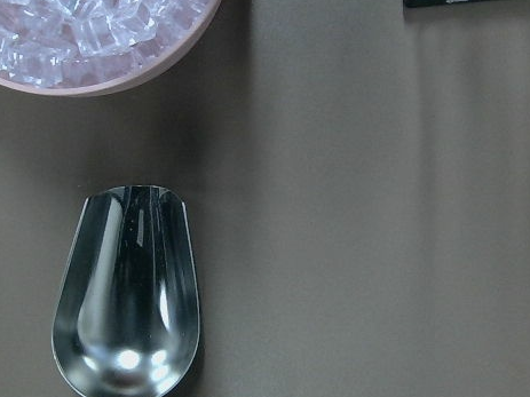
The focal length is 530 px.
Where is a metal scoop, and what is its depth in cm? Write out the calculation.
Location: (127, 318)
Opposite edges: (53, 336), (198, 336)
Span in the image = 198 - 53 = 145 px
Real span ≈ 9.6 cm
Depth = focal length × real span / span in the image = 530 × 9.6 / 145 = 35.1 cm
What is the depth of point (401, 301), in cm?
36.7
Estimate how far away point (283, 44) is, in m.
0.378
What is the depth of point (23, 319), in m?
0.389
